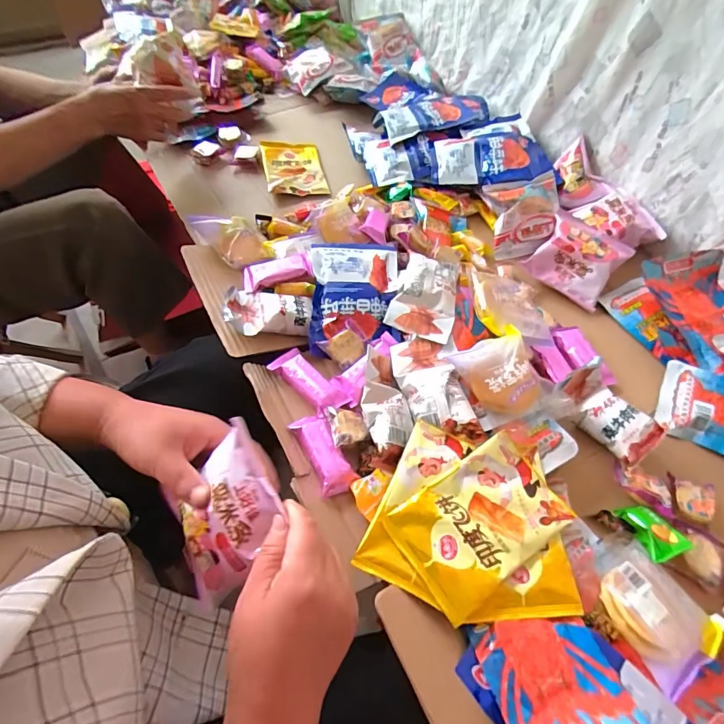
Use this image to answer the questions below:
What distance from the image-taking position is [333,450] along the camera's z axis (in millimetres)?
451

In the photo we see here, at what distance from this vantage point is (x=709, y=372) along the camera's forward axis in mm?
527

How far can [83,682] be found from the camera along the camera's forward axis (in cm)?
22.2

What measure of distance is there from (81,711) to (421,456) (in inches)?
11.94

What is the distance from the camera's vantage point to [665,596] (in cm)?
38.4

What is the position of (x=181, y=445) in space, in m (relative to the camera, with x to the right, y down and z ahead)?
(-0.150, 0.070, 0.360)

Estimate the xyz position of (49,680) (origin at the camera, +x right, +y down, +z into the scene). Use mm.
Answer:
(-154, 157, 213)

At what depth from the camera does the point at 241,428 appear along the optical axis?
13.54 inches

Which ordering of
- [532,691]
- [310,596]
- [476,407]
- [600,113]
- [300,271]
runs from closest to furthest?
1. [310,596]
2. [532,691]
3. [476,407]
4. [300,271]
5. [600,113]

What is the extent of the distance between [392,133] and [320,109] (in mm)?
285

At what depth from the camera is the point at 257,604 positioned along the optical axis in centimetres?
28.3

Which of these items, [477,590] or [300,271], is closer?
[477,590]

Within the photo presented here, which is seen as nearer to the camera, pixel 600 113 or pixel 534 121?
pixel 600 113

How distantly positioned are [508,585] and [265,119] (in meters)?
0.918

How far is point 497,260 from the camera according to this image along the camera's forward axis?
0.657 meters

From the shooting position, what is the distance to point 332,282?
566 millimetres

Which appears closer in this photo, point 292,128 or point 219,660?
point 219,660

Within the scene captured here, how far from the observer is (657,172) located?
23.87 inches

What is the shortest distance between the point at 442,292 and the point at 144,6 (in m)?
1.153

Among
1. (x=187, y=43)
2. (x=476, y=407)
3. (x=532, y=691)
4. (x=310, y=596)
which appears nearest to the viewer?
(x=310, y=596)

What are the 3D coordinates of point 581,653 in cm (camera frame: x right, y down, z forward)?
(18.1, 24.0, 35.6)

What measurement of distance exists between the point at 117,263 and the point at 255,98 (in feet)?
1.476

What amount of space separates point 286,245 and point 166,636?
49.0cm
